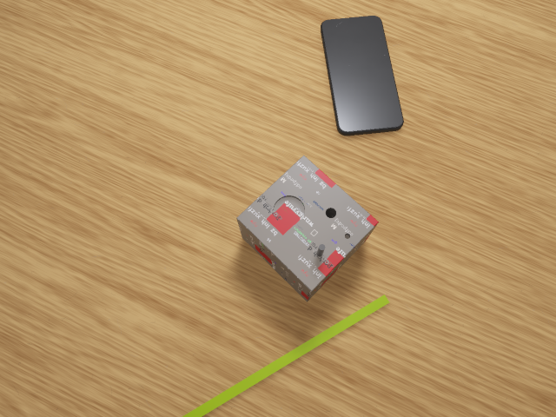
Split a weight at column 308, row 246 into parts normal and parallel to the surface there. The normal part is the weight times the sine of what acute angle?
90 deg
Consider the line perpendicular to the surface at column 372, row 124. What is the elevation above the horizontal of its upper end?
89 deg
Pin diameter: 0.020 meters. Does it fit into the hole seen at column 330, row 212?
no
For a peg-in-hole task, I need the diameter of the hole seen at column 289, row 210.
0.028 meters
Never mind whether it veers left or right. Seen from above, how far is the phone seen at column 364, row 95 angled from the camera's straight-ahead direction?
6 deg
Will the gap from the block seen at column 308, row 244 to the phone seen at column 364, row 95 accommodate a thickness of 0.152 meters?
no
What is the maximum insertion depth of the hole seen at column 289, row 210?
0.003 meters
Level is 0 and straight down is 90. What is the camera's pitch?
72 deg
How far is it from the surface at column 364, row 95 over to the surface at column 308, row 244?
0.203 meters
